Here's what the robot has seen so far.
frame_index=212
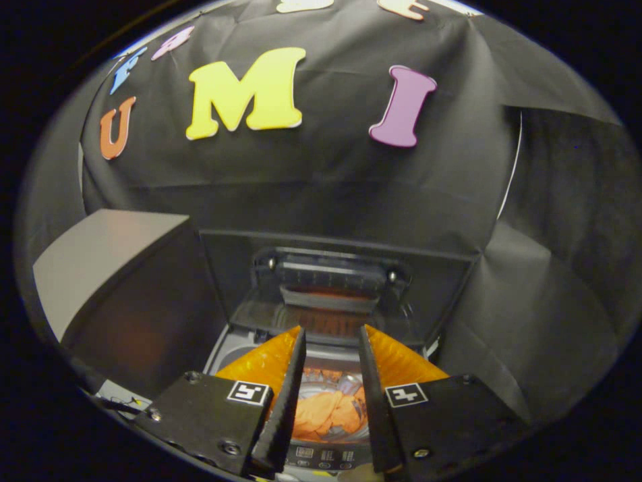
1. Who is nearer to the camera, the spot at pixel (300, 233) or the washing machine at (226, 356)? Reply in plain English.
For the spot at pixel (300, 233) versus the washing machine at (226, 356), closer to the camera is the washing machine at (226, 356).
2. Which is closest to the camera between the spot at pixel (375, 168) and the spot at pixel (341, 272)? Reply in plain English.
The nearer to the camera, of the spot at pixel (375, 168) and the spot at pixel (341, 272), is the spot at pixel (341, 272).
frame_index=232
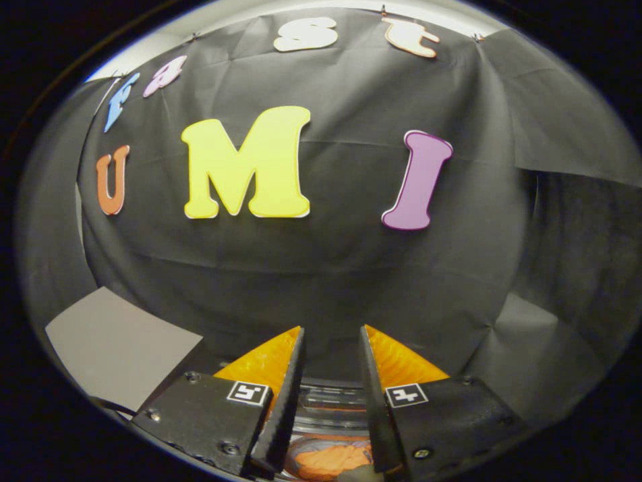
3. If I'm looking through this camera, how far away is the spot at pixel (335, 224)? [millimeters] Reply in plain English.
As far as I can tell, the spot at pixel (335, 224) is 520mm from the camera.
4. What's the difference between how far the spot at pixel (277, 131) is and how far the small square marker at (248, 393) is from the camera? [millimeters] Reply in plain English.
The depth of the spot at pixel (277, 131) exceeds that of the small square marker at (248, 393) by 391mm.
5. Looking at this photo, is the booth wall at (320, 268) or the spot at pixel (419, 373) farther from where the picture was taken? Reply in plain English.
For the booth wall at (320, 268) versus the spot at pixel (419, 373), the deeper object is the booth wall at (320, 268).
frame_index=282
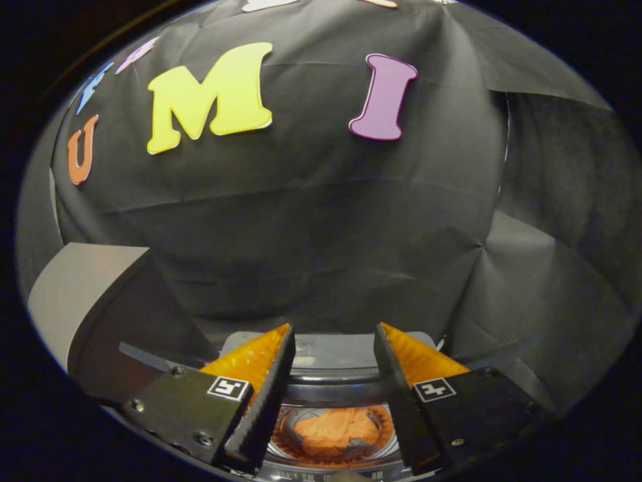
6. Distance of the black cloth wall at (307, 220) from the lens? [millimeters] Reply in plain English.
The photo places the black cloth wall at (307, 220) at a depth of 467mm.
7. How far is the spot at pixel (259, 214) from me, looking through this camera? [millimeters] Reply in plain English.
The distance between the lens and the spot at pixel (259, 214) is 454mm.
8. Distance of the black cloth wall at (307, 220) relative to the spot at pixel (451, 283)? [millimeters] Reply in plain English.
Measured point to point, the spot at pixel (451, 283) and the black cloth wall at (307, 220) are 409mm apart.
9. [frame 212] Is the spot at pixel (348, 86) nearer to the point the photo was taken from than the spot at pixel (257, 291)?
no
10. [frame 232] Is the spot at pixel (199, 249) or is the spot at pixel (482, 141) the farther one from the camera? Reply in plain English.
Looking at the spot at pixel (199, 249) and the spot at pixel (482, 141), the one further back is the spot at pixel (199, 249).
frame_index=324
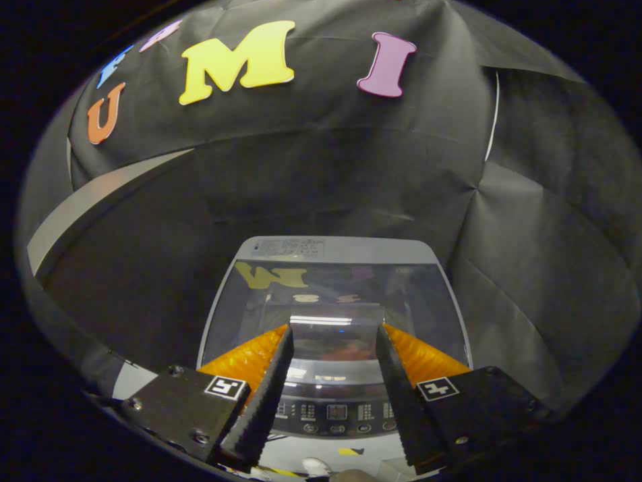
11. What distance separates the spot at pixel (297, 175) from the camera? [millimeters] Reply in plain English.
The z-distance from the camera to the spot at pixel (297, 175) is 416mm.
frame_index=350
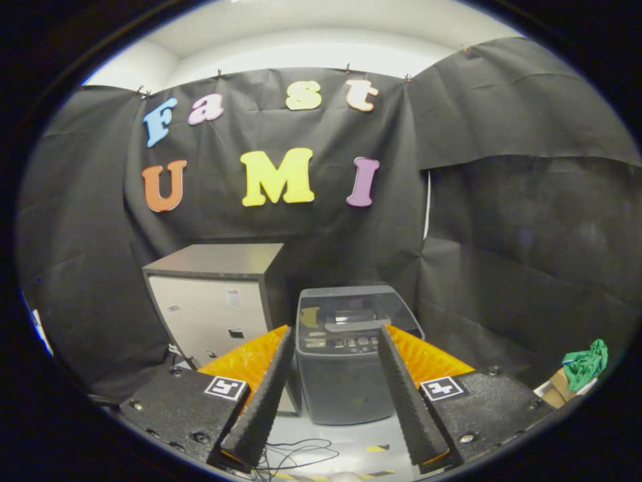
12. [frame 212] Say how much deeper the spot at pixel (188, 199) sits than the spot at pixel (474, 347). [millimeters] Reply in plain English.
The distance from the camera to the spot at pixel (188, 199) minus the distance to the spot at pixel (474, 347) comes out to 159mm.
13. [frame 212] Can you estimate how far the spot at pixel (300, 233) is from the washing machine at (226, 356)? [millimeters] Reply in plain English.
From the washing machine at (226, 356) to the spot at pixel (300, 233) it is 460mm.
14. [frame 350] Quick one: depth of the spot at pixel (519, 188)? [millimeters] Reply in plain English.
The photo places the spot at pixel (519, 188) at a depth of 343mm.
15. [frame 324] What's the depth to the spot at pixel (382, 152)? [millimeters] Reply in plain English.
The photo places the spot at pixel (382, 152) at a depth of 380mm.
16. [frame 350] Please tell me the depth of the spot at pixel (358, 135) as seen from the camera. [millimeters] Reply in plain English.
The spot at pixel (358, 135) appears at a camera distance of 450mm.
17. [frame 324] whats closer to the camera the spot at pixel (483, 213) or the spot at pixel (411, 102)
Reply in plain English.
Of the spot at pixel (483, 213) and the spot at pixel (411, 102), nearest the camera position is the spot at pixel (411, 102).
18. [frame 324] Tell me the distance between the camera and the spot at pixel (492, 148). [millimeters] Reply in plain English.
From where the picture was taken, the spot at pixel (492, 148) is about 305mm away.
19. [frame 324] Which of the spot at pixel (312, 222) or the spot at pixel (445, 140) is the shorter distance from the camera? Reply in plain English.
Between the spot at pixel (312, 222) and the spot at pixel (445, 140), the one closer to the camera is the spot at pixel (445, 140).
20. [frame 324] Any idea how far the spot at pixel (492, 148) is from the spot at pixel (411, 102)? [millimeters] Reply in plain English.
Straight-line distance, the spot at pixel (492, 148) to the spot at pixel (411, 102): 205mm.
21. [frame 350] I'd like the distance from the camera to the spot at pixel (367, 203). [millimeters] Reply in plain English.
The camera is separated from the spot at pixel (367, 203) by 476mm.
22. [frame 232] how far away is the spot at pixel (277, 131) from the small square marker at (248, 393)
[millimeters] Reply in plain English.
The straight-line distance between the small square marker at (248, 393) and the spot at pixel (277, 131) is 537mm.
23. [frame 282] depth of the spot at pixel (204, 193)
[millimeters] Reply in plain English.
The spot at pixel (204, 193) lies at roughly 420mm from the camera.
